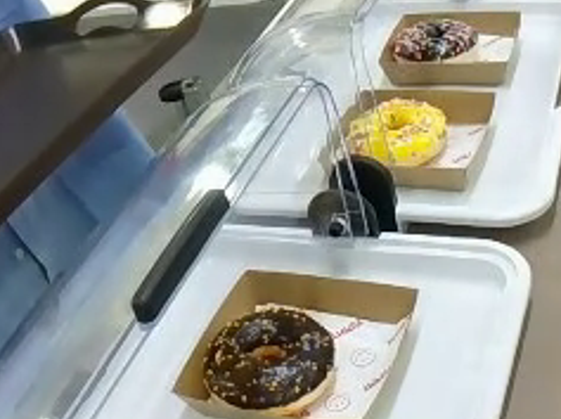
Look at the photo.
Operator: How about the chocolate nut donut located at (271, 361), does it exceed 20cm across?
Robot: nope
